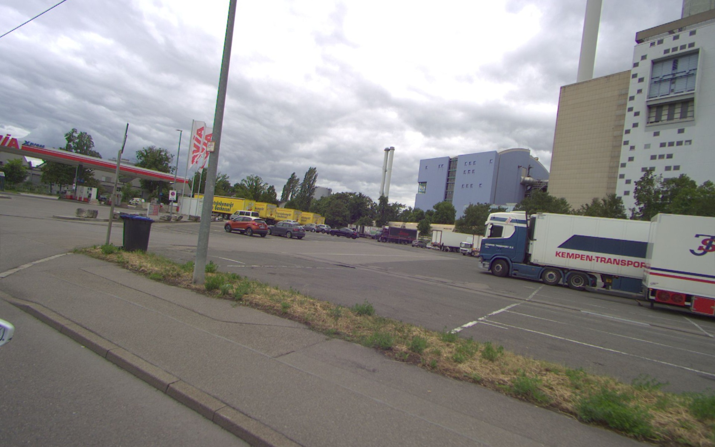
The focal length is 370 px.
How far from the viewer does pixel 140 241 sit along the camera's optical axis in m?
10.2

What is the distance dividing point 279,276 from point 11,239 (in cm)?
794

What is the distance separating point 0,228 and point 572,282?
25.7m

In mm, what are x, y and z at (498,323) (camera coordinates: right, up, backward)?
(3009, -1862, -7946)

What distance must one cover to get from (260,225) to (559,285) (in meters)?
22.2

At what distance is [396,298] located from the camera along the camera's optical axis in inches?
370

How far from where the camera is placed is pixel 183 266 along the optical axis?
28.4 feet

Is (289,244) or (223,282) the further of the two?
(289,244)

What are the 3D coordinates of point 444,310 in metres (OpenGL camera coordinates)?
(1.97, -1.72, -8.53)

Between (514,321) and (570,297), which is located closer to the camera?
(514,321)

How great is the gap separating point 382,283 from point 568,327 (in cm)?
557

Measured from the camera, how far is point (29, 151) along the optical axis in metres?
38.9

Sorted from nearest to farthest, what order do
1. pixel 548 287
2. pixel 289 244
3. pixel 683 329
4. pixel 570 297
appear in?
pixel 683 329, pixel 570 297, pixel 548 287, pixel 289 244

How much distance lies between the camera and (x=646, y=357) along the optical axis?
6662mm

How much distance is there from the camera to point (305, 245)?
28.5 metres

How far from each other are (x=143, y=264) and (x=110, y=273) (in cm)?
87

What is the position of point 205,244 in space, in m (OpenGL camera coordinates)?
(-2.96, -0.21, -7.05)

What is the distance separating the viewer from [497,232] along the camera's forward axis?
22522mm

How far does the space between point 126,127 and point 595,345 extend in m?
12.6

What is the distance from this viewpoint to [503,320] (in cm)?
834

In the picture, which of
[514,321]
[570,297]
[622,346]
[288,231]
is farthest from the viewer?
[288,231]

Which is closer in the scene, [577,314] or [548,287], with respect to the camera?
[577,314]

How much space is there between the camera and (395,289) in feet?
36.2
